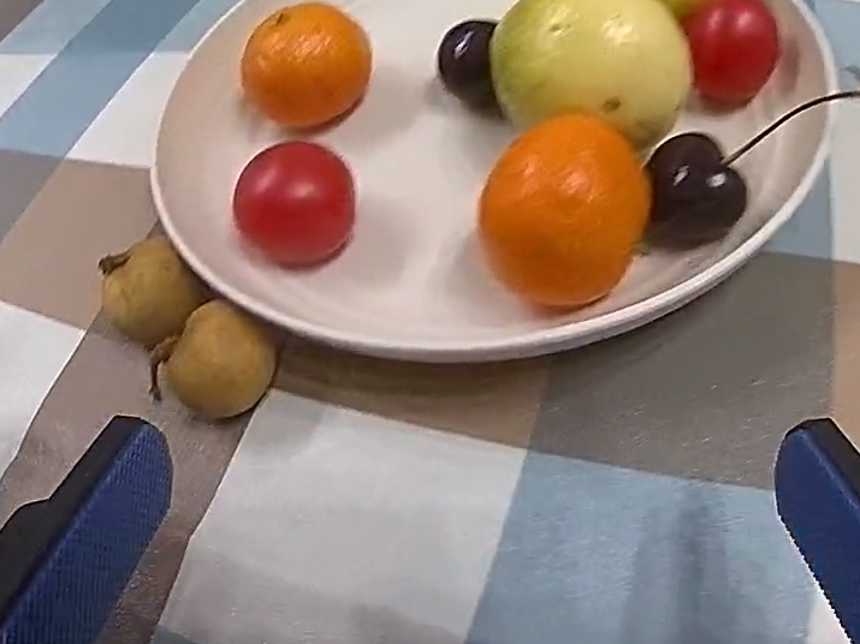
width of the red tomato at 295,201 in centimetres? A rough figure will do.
3 cm
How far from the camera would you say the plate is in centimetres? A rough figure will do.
20 cm
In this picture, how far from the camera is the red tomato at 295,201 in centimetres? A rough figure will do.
20 cm
